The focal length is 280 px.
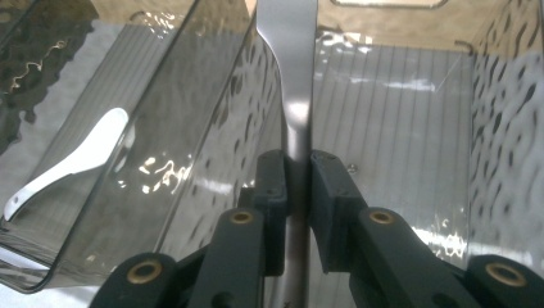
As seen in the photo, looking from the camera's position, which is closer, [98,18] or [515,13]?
[515,13]

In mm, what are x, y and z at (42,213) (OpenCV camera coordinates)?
(-193, 50, 233)

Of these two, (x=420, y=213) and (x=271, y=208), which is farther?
(x=420, y=213)

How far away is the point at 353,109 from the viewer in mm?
221

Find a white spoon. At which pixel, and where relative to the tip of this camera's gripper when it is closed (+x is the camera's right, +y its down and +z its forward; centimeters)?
[71, 167], offset (-17.4, 0.5, 11.6)

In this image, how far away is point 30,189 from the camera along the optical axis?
22.6 cm

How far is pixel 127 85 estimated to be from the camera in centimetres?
27.5

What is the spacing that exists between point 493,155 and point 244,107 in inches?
6.98

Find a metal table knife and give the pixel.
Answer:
[295, 77]

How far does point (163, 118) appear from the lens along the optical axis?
7.18 inches

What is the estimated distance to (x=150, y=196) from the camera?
18.5 centimetres

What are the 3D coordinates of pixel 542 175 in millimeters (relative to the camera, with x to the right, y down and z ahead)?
(118, 9, 121)

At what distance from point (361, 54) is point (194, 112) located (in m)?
0.15

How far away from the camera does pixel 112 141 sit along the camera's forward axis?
226 millimetres

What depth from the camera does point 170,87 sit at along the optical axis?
182mm

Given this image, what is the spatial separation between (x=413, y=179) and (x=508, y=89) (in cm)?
7.5

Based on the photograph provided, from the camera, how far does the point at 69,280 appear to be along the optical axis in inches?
5.49

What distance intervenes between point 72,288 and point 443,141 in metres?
0.29

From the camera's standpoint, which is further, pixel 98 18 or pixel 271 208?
pixel 98 18
